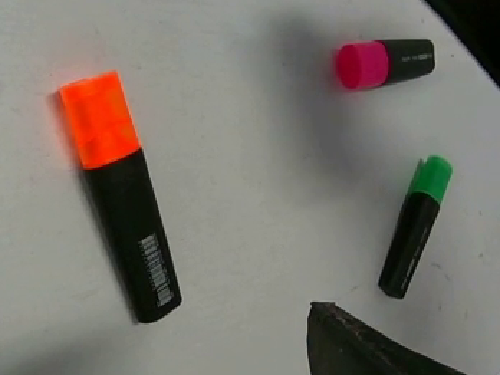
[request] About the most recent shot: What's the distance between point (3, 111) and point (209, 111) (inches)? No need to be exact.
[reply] 4
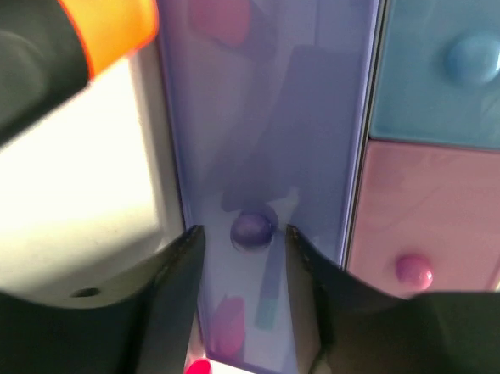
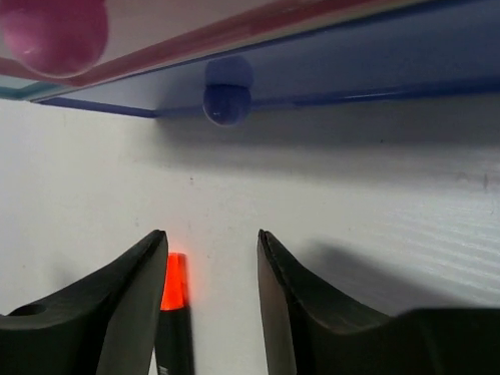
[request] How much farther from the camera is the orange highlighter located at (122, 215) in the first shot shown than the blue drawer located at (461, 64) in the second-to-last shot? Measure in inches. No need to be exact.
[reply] 4
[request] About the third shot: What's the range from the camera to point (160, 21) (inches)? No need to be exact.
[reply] 3
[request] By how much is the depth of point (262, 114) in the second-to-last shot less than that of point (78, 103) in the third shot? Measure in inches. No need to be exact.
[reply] 3
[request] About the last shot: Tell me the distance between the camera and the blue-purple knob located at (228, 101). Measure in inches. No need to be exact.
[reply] 6
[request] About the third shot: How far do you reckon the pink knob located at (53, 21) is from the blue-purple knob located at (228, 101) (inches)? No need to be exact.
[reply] 4
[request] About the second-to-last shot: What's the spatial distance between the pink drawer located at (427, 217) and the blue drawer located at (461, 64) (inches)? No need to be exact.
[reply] 3
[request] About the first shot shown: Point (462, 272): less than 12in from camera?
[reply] No
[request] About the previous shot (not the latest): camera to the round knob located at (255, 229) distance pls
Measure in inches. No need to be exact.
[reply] 6
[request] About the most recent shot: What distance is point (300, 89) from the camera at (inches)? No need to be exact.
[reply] 6
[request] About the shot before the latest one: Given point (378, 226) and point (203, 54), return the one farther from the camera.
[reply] point (378, 226)
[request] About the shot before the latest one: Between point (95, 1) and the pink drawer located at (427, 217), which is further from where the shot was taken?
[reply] pink drawer located at (427, 217)
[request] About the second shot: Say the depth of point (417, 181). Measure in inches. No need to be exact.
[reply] 6
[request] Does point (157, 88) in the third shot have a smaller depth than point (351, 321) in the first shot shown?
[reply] No
